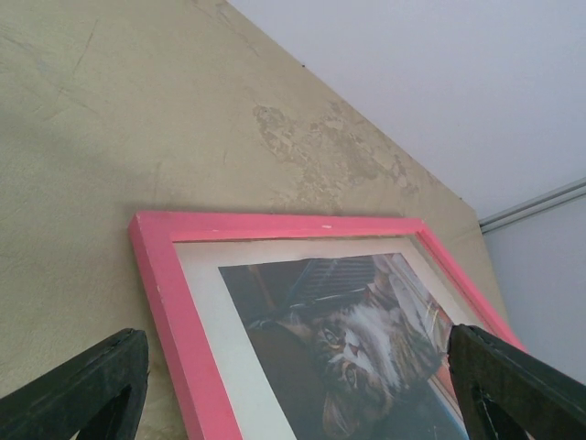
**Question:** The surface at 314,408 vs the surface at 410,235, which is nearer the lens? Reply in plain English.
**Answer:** Of the surface at 410,235 and the surface at 314,408, the one nearer the lens is the surface at 314,408.

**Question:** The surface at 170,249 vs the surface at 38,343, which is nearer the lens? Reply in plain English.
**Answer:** Of the surface at 38,343 and the surface at 170,249, the one nearer the lens is the surface at 38,343.

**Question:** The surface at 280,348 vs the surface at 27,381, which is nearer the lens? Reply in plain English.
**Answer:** Of the surface at 27,381 and the surface at 280,348, the one nearer the lens is the surface at 27,381.

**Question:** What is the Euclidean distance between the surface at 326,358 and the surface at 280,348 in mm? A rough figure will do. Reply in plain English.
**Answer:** The distance from the surface at 326,358 to the surface at 280,348 is 48mm.

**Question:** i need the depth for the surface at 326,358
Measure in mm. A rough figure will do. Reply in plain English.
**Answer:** The surface at 326,358 lies at roughly 302mm from the camera.

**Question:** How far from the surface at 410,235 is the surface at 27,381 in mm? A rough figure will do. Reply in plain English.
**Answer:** Measured point to point, the surface at 27,381 and the surface at 410,235 are 493mm apart.

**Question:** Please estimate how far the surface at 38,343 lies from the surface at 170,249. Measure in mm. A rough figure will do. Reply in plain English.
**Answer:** The distance from the surface at 38,343 to the surface at 170,249 is 92mm.

